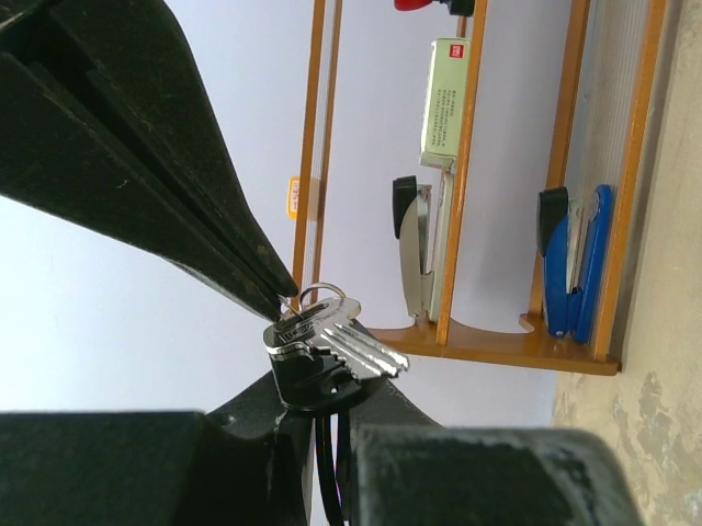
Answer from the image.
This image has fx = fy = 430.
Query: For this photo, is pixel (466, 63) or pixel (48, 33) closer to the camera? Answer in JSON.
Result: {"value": "pixel (48, 33)"}
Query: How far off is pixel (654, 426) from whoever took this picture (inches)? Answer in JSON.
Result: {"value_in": 12.3}
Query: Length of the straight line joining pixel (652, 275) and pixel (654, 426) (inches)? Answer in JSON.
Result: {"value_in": 4.5}
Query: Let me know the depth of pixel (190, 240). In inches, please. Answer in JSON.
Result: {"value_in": 3.7}
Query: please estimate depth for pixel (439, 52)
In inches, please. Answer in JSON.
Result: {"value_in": 15.7}
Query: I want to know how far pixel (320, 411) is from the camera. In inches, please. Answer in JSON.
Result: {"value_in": 3.3}
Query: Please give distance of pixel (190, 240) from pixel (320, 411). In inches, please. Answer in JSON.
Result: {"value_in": 1.9}
